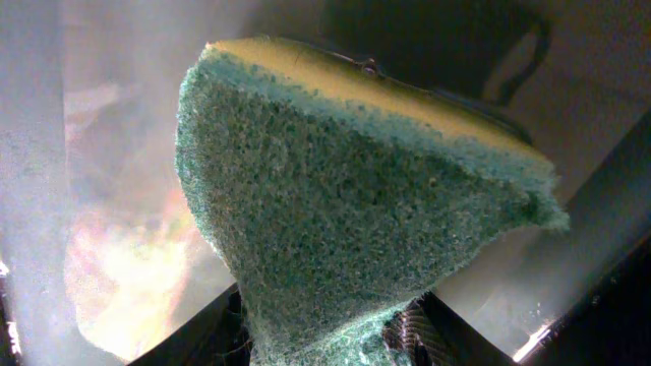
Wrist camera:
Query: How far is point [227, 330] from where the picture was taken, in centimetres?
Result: 7.3 centimetres
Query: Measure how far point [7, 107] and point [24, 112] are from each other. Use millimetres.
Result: 6 millimetres
